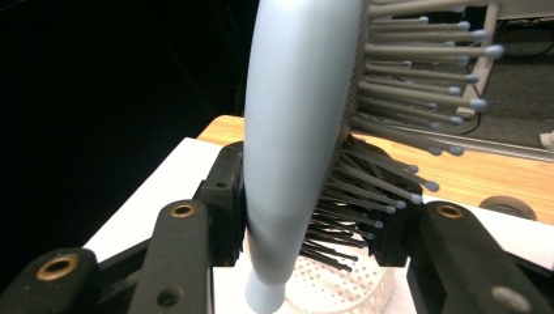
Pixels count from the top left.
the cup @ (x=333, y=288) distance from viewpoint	29.4 cm
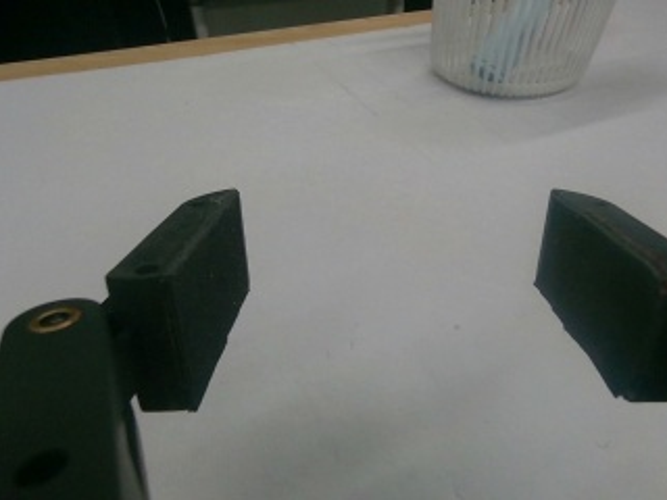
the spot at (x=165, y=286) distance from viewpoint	7.6 cm
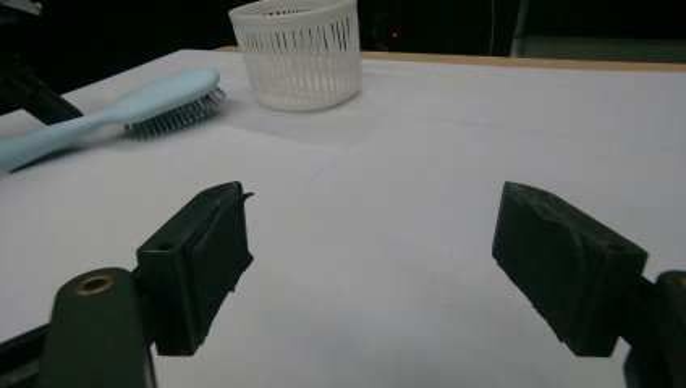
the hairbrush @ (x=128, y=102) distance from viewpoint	34.4 cm
